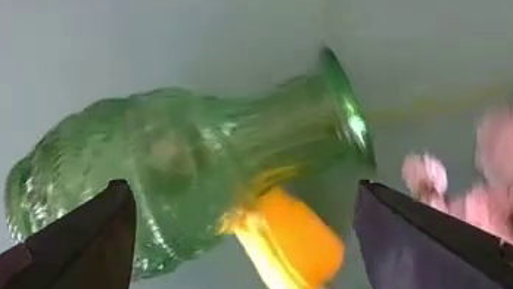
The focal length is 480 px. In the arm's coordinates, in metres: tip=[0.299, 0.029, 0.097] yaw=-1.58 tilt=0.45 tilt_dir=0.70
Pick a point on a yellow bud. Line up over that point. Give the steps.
Yellow bud: pixel (286, 245)
Going straight down, the gripper lands at: (287, 169)
Error right in the image: about -0.002 m
Error up in the image: about -0.029 m
Image right, in the arm's axes = (cos(yaw), sin(yaw)) = (cos(-1.58), sin(-1.58)) = (-0.009, -1.000)
Image up, in the arm's axes = (-sin(yaw), cos(yaw)) = (1.000, -0.009)
Move = error right * image right + error up * image up = -0.002 * (-0.009, -1.000) + (-0.029) * (1.000, -0.009) = (-0.029, 0.002) m
New position = tip + move = (0.299, 0.029) + (-0.029, 0.002) = (0.270, 0.031) m
Distance to move = sqrt((-0.029)^2 + 0.002^2) = 0.029 m
Lined up to begin with (within 0.02 m)? 0.029 >= 0.02, so no
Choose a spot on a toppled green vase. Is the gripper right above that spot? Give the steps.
Toppled green vase: pixel (187, 170)
Going straight down, the gripper lands at: (287, 169)
Error right in the image: about -0.031 m
Error up in the image: about 0.002 m
Image right, in the arm's axes = (cos(yaw), sin(yaw)) = (cos(-1.58), sin(-1.58)) = (-0.009, -1.000)
Image up, in the arm's axes = (-sin(yaw), cos(yaw)) = (1.000, -0.009)
Move = error right * image right + error up * image up = -0.031 * (-0.009, -1.000) + 0.002 * (1.000, -0.009) = (0.002, 0.031) m
New position = tip + move = (0.299, 0.029) + (0.002, 0.031) = (0.301, 0.060) m
Distance to move = sqrt(0.002^2 + 0.031^2) = 0.031 m
Lined up (within 0.02 m)? 0.031 >= 0.02, so no
